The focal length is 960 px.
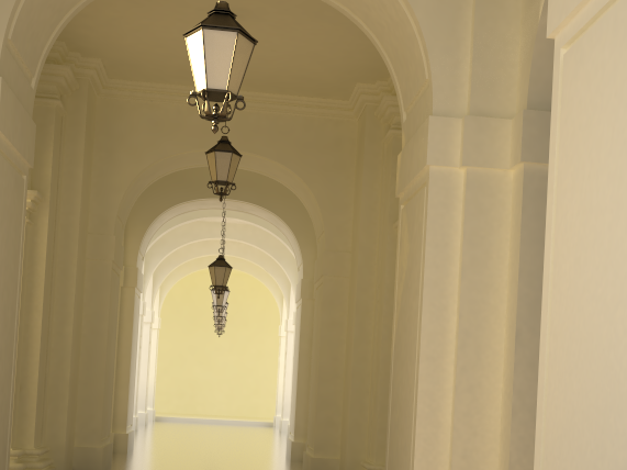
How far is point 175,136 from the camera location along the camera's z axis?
1682 cm

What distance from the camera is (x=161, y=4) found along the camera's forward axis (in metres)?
13.4

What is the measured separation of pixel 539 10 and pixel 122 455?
14.5 m

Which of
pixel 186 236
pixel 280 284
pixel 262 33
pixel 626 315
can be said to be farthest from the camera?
pixel 280 284

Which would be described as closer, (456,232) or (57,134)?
(456,232)

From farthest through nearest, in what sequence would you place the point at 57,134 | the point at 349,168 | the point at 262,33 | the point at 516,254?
the point at 349,168, the point at 57,134, the point at 262,33, the point at 516,254

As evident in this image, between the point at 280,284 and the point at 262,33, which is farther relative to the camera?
the point at 280,284

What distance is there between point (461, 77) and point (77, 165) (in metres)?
8.69

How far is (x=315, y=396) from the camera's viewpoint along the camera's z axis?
16590 millimetres

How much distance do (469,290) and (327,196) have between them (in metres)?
8.95

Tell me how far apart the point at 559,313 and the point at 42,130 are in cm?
1153

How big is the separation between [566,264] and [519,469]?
11.1ft

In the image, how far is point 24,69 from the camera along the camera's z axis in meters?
9.09

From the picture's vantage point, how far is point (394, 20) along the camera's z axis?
907cm

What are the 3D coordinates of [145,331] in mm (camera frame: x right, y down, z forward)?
(-5825, 3338, 33362)

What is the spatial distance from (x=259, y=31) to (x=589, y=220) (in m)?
10.1

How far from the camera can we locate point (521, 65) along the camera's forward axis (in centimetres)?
837

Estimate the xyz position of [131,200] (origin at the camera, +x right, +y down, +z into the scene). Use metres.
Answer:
(-3.26, -0.60, 17.53)

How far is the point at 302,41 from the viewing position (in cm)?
1433

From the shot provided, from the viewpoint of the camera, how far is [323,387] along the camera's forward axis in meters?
16.4

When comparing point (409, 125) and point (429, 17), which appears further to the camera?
point (409, 125)

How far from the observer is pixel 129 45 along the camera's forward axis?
14992 millimetres

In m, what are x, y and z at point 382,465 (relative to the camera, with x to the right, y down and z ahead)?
(1.07, 3.54, 14.54)
